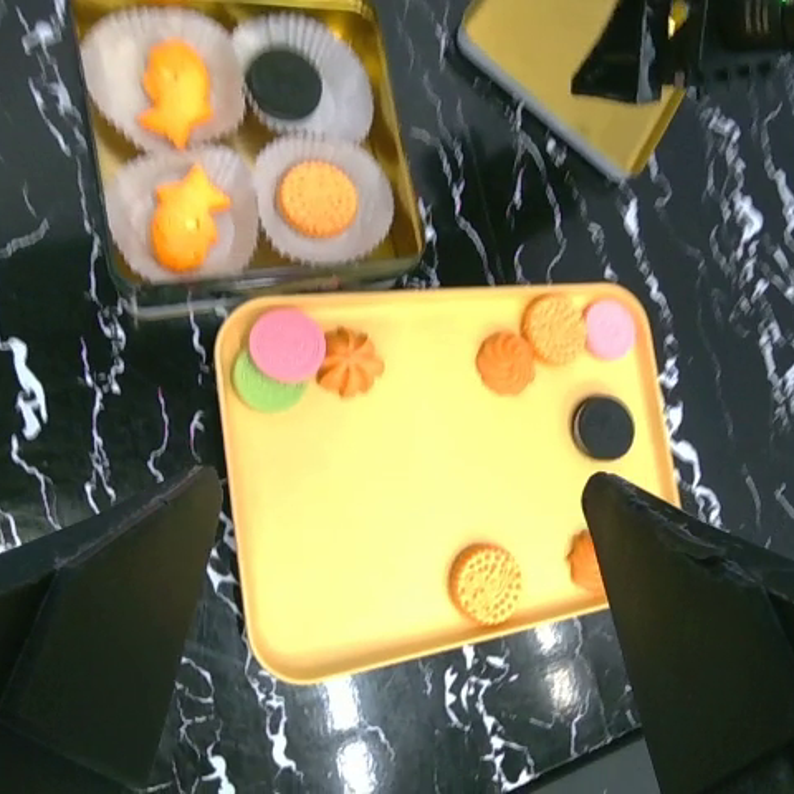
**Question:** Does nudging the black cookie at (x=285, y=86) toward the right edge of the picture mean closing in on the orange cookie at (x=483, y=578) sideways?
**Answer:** Yes

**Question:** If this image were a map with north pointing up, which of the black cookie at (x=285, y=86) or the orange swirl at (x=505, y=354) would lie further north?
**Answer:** The black cookie

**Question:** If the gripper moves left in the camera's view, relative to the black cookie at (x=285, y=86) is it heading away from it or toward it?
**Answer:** Toward it

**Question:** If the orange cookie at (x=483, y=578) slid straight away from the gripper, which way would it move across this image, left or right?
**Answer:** Right

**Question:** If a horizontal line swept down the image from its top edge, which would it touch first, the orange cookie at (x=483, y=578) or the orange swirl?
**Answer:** The orange swirl

